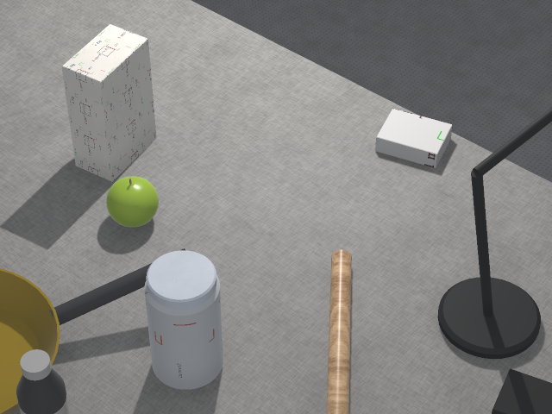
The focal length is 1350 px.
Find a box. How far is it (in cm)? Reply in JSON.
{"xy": [110, 102], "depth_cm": 169.4}
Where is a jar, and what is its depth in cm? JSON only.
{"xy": [184, 319], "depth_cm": 143.9}
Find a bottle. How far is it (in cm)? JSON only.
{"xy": [40, 385], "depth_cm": 137.3}
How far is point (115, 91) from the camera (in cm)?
169.4
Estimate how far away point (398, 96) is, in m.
3.362
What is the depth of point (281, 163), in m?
1.800
